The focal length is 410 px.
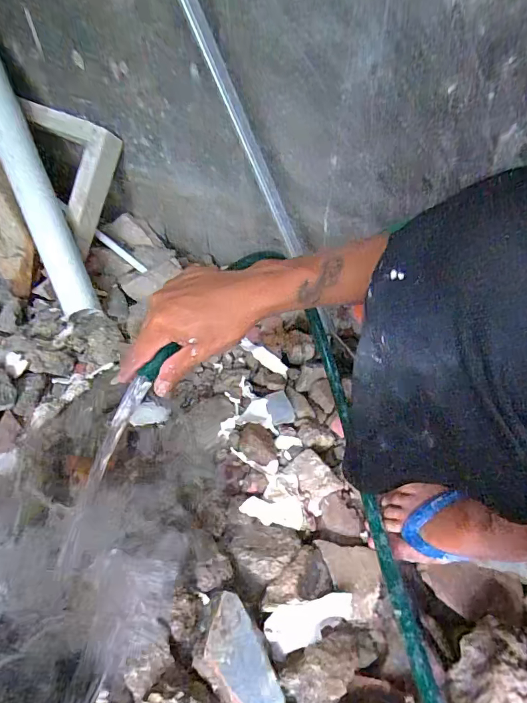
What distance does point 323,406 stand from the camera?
705 mm

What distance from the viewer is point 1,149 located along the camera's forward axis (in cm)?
84.9

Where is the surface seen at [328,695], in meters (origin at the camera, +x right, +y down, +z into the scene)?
(0.065, 0.350, 0.409)

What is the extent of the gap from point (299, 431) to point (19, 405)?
513 mm

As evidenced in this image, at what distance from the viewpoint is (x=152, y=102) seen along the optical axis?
88.7 cm

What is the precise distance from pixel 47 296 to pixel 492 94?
0.923 m

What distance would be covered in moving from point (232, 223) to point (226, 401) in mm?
486

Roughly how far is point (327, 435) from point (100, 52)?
34.38 inches

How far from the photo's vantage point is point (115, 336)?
83.5 centimetres

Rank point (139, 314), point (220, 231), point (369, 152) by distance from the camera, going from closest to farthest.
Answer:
1. point (369, 152)
2. point (139, 314)
3. point (220, 231)

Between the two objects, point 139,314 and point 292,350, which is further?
point 139,314

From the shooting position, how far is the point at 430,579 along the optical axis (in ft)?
1.663

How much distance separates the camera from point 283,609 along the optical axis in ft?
1.531

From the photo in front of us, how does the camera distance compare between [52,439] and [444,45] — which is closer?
[444,45]

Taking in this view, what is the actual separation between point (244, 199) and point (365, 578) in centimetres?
75.3

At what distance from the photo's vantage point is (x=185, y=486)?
22.98 inches

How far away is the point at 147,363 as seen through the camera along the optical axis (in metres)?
0.372

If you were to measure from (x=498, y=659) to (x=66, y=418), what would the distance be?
66.5 centimetres

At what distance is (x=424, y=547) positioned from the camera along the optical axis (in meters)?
0.484

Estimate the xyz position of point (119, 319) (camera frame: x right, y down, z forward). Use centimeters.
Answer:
(-32.1, -6.9, 89.8)

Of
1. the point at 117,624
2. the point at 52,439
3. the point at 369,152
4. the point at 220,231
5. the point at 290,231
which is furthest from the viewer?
the point at 220,231

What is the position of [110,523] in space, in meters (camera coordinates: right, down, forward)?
(-0.186, 0.208, 0.481)

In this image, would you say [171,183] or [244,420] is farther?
[171,183]
